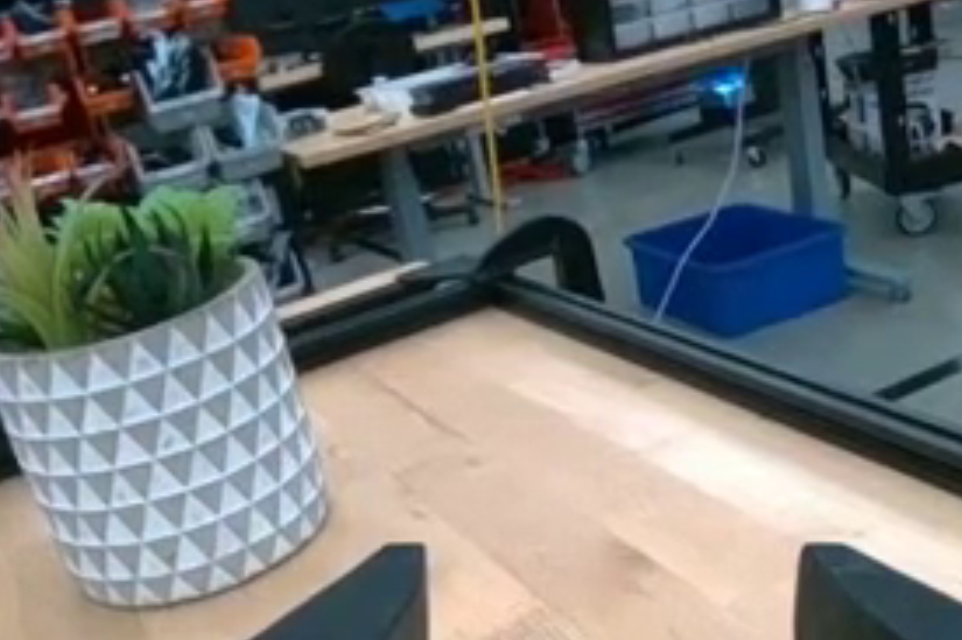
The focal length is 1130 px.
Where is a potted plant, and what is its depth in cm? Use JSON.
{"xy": [138, 375], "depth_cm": 45.8}
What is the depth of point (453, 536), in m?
0.50
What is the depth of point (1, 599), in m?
0.54
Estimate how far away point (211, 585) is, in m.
0.50
